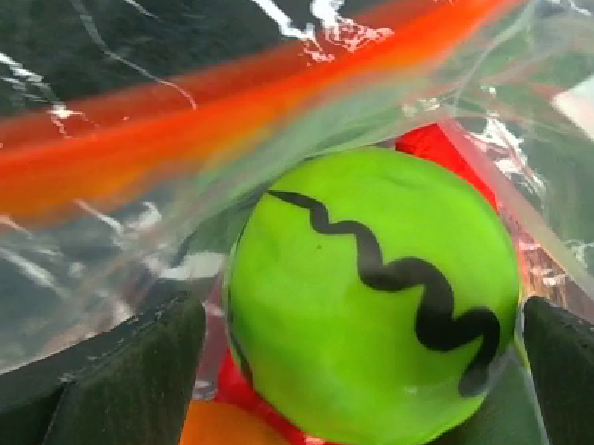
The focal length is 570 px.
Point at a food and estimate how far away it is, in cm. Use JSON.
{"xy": [373, 271], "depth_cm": 13.4}
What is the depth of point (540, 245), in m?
0.325
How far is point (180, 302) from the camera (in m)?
0.132
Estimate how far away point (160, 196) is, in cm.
25.0
